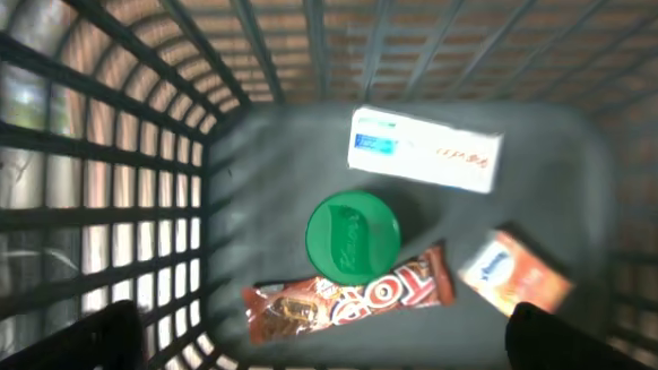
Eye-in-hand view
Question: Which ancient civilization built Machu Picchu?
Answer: The Inca

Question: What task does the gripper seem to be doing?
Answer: It seems to be picking items from, or placing them into, a basket.

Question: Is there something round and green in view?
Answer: Yes, there is

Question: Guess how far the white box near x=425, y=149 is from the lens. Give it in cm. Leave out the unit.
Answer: 32.5

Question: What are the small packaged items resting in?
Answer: A dark slatted basket

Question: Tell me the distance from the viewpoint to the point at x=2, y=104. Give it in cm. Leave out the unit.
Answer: 14.9

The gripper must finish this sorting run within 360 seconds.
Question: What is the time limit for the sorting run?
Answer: 360 seconds

